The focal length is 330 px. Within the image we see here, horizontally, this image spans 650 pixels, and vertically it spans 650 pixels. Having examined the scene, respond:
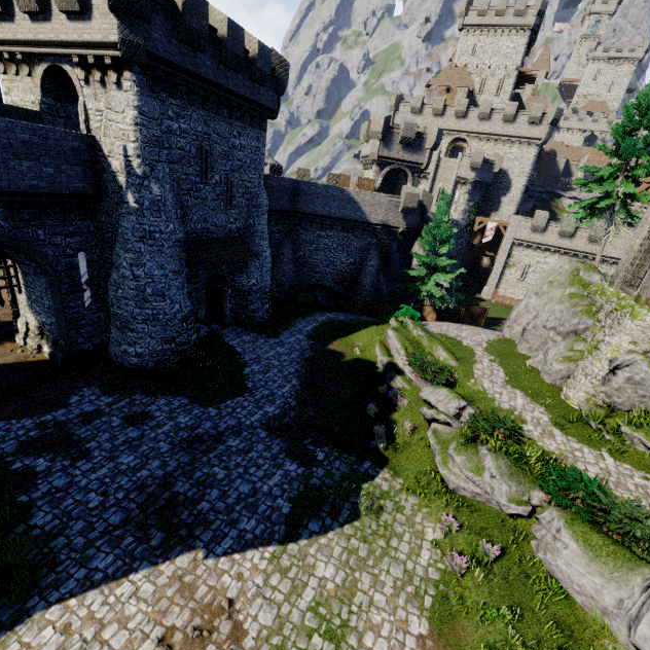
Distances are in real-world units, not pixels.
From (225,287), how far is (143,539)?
16310 mm

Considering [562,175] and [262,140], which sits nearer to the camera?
[262,140]

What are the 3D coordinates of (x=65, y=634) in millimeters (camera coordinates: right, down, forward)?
(-5953, 7079, 7545)

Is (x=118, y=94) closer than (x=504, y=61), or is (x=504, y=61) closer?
(x=118, y=94)

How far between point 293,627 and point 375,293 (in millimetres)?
26947

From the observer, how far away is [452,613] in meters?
9.05

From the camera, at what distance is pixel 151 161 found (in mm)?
15221

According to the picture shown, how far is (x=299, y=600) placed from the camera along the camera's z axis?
8824 millimetres

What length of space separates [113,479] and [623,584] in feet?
50.7

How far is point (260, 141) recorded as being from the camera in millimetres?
21649

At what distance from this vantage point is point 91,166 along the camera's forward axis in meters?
15.5

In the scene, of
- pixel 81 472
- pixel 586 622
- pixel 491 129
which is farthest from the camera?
pixel 491 129

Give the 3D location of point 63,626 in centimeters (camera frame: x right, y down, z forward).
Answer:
(-608, 701, 765)

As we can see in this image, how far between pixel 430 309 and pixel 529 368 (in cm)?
1011

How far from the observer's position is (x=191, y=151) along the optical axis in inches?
671

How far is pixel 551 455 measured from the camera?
1269cm

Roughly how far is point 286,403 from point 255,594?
8672 mm

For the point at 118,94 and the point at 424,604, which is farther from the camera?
the point at 118,94

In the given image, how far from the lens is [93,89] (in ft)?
47.8

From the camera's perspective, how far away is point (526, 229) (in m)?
40.2

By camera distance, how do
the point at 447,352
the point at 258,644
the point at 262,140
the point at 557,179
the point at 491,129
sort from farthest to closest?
the point at 557,179 → the point at 491,129 → the point at 262,140 → the point at 447,352 → the point at 258,644

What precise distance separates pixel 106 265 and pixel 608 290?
28078 millimetres

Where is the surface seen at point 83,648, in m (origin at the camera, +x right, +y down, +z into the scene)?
(-5.40, 7.24, 7.37)
